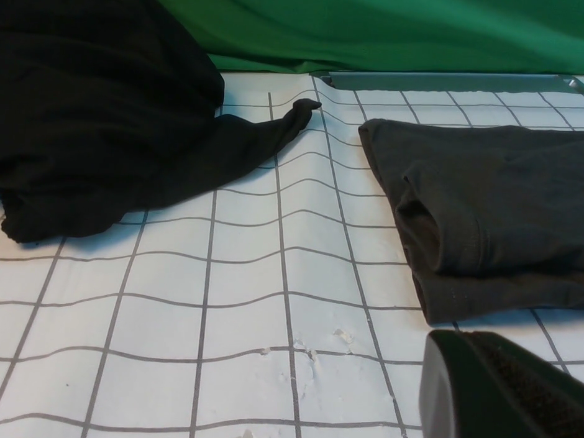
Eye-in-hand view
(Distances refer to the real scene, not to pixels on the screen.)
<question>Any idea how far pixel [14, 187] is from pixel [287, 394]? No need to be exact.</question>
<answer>About 21 centimeters apart.</answer>
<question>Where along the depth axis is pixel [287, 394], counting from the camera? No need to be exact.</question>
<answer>About 28 centimeters from the camera.</answer>
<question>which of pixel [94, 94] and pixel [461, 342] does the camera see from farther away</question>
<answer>It would be pixel [94, 94].</answer>
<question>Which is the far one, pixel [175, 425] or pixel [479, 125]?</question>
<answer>Pixel [479, 125] is the more distant one.</answer>
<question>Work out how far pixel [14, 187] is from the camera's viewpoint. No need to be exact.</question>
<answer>Around 34 centimeters.</answer>
